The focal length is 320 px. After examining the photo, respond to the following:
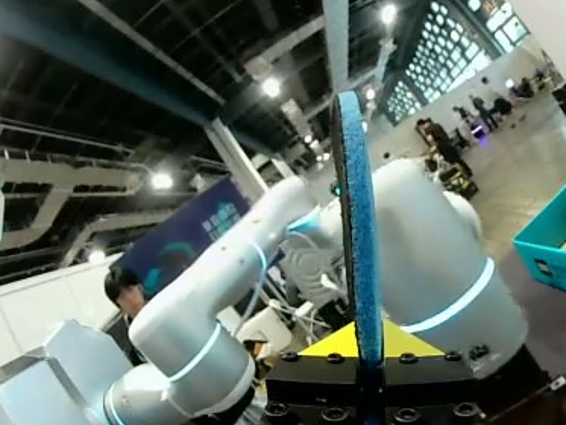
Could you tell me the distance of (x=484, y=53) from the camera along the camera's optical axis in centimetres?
546.5

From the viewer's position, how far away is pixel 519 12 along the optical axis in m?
3.802

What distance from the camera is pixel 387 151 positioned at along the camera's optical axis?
6.675 metres

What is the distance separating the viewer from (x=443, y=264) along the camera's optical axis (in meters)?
0.197

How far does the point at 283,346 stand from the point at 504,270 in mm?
3941

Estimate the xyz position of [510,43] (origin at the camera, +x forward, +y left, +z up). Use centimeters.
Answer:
(483.9, -460.8, 374.0)

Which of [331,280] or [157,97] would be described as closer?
[331,280]

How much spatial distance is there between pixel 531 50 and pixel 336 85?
461.9 cm

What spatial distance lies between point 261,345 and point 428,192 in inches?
169.42

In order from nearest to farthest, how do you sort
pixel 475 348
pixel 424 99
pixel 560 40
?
pixel 475 348, pixel 560 40, pixel 424 99

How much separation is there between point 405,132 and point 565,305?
6.617m

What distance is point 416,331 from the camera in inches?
8.19

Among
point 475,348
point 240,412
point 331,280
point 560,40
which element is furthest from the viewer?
point 560,40

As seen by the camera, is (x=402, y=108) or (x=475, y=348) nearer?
(x=475, y=348)

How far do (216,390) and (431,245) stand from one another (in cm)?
35.0

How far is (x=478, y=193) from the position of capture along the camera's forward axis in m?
4.064

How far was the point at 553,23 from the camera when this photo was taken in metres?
3.268

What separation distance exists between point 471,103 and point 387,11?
9.690 ft

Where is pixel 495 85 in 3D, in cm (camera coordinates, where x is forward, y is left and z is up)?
(551.6, -453.5, 288.8)

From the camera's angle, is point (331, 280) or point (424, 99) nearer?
point (331, 280)

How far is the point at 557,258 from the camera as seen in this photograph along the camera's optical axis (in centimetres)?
48.1

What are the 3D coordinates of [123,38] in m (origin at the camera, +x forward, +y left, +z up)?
(4.069, 2.725, 2.590)

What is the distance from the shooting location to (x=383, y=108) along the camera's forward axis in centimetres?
701.9
